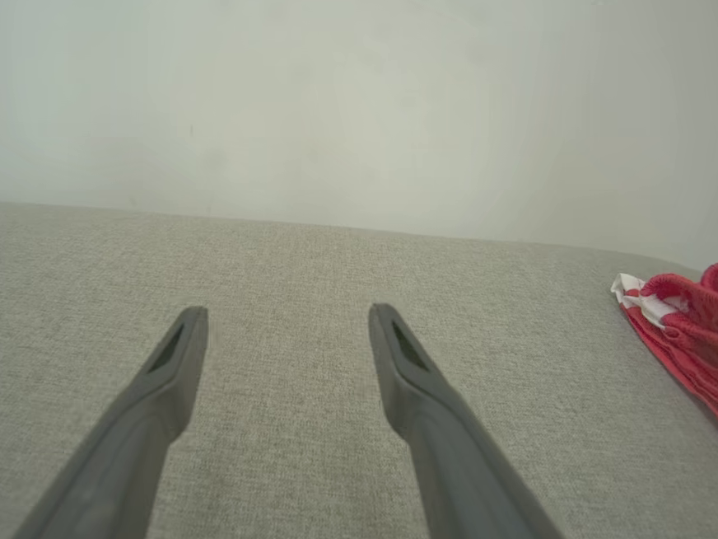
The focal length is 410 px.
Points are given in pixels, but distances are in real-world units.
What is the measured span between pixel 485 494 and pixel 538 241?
1.729ft

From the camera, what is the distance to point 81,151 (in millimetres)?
467

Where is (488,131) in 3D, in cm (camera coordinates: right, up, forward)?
(14.0, 15.1, 48.0)

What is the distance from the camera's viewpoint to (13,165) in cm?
47.0

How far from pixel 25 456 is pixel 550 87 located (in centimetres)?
53.0

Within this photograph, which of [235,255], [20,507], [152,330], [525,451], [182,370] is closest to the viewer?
[182,370]

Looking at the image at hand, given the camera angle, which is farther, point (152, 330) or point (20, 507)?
point (152, 330)

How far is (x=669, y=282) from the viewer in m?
0.262

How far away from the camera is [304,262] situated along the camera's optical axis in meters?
0.282

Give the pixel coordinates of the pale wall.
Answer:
(301, 93)

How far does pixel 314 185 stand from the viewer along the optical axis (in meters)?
0.501

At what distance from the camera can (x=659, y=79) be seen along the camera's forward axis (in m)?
0.460

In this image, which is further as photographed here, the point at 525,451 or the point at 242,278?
the point at 242,278

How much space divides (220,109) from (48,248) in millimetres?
269

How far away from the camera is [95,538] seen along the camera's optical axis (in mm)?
48

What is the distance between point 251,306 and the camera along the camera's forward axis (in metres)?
0.226

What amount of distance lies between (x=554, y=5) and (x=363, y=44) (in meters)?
0.183

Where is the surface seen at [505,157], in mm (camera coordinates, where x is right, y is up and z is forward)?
(163, 126, 494)
